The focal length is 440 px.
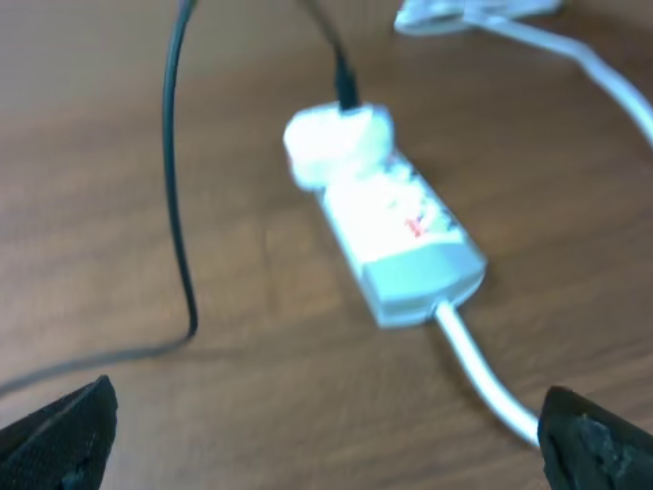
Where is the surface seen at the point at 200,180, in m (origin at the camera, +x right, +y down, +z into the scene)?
(-0.102, -0.052, 0.358)

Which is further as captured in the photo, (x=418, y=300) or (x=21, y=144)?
(x=21, y=144)

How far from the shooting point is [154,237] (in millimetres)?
310

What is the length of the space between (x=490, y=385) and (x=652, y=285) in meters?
0.118

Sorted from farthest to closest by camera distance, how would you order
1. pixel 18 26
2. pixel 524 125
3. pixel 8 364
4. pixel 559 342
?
pixel 18 26, pixel 524 125, pixel 8 364, pixel 559 342

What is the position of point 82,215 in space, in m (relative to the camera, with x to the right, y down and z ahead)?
(-0.188, -0.023, 0.340)

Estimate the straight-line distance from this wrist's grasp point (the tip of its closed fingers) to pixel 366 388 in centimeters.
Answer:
12.2

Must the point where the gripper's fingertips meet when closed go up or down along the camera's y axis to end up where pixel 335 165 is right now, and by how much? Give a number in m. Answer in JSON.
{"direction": "up", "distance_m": 0.085}

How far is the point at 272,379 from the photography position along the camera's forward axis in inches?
8.63

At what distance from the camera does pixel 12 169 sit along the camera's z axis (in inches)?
16.00

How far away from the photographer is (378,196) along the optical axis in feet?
0.905

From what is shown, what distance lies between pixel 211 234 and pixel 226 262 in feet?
0.104

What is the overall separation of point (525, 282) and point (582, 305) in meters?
0.030

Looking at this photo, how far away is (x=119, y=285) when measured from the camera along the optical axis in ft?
0.916

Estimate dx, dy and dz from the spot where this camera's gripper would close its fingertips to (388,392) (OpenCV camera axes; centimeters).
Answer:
(2.9, 3.5, 11.3)

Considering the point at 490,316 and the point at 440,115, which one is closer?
the point at 490,316

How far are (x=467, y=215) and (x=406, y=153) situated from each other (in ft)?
0.290

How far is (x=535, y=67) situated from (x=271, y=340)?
0.393 m

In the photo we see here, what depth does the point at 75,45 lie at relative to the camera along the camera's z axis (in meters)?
0.462

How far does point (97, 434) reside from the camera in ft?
0.285

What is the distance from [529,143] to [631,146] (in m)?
0.072

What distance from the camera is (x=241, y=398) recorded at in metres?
0.213

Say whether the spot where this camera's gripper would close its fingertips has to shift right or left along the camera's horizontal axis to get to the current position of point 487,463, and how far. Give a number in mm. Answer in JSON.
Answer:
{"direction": "right", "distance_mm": 66}

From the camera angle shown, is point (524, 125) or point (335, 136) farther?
point (524, 125)

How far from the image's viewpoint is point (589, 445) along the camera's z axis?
0.254 feet

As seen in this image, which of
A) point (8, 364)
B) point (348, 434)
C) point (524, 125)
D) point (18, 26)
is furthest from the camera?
point (18, 26)

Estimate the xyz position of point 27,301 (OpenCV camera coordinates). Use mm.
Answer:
(-189, 36, 279)
